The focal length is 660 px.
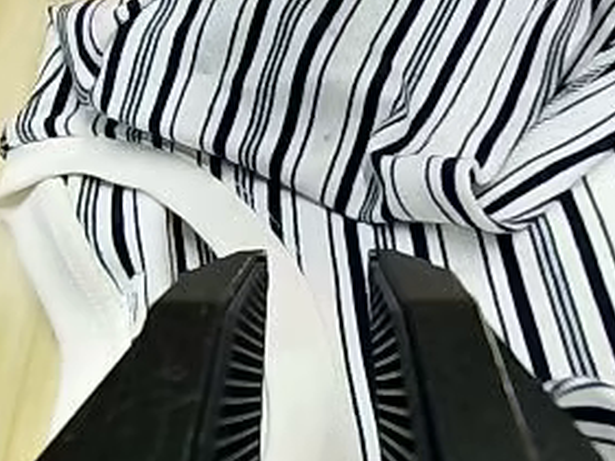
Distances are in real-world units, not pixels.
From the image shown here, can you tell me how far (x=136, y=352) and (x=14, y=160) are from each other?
0.573 ft

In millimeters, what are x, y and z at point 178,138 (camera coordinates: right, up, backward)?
(-37, 26, -191)

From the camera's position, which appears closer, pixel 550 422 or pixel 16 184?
pixel 550 422

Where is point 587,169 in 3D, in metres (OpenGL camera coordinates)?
(0.068, 0.015, -0.158)

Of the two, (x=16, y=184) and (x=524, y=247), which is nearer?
(x=524, y=247)

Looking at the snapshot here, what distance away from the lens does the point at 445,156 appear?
0.530 ft

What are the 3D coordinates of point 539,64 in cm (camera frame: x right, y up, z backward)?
(5.7, 4.1, -16.1)

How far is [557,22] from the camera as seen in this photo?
0.161m

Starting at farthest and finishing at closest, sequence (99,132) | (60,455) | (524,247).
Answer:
(99,132) → (524,247) → (60,455)

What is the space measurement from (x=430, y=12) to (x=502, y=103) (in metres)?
0.031

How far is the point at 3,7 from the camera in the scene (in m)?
0.296

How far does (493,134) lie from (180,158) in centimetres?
8.9

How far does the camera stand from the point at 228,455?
6.5cm

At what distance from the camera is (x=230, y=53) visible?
18.6cm

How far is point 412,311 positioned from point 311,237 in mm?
99

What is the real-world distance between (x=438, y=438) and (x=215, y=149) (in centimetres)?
13.8

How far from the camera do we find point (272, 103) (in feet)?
0.593

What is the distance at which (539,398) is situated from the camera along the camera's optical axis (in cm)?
6.4

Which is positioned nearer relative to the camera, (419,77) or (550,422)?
(550,422)

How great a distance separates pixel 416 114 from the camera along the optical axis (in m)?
0.167

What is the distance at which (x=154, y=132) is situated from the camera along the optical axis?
0.194 metres

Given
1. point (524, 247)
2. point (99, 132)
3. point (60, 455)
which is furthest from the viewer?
point (99, 132)

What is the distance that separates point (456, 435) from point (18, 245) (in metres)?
0.190
